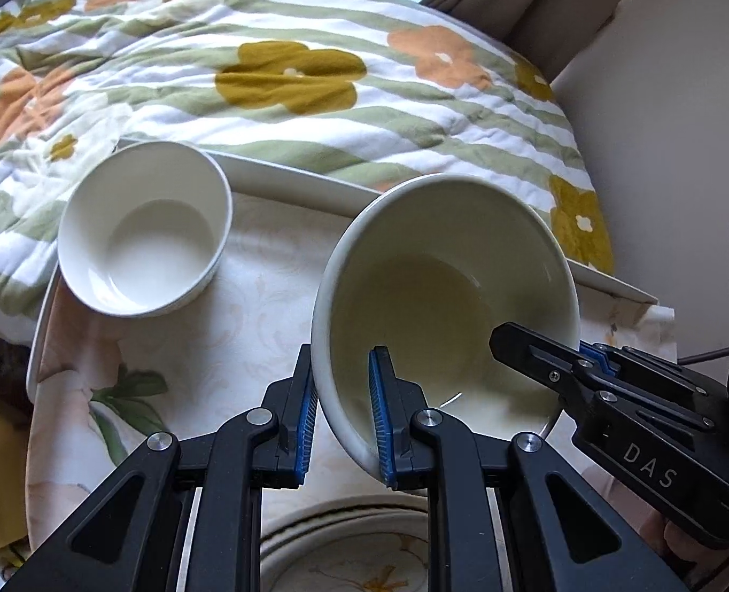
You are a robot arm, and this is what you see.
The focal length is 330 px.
Q1. Depth of point <308, 222> from the viewer? Reply in plain English.
A1. It's 22.6 cm away.

Q2. Depth to point <443, 356>, please. Reply in plain English.
A2. Approximately 15.1 cm.

Q3. What's the z-distance of point <70, 334> from the camera? Reply in plain English.
A3. I'd estimate 15.4 cm.

Q4. What's the depth of point <488, 101> in this frame? Reply in plain English.
A4. Its depth is about 66.6 cm.

Q5. Point <426, 3> is it farther from camera than point <120, 406>?
A5. Yep.

Q6. What distance is point <219, 11> from the camera at? Reply in plain English.
A6. Somewhere near 48.6 cm.

Q7. How far do you reckon point <120, 406> is from point <219, 11>? Reply in plain English.
A7. Somewhere around 81.2 cm.

Q8. Say how far point <70, 334> is from point <488, 101>. Reply in plain English.
A8. Approximately 87.7 cm.

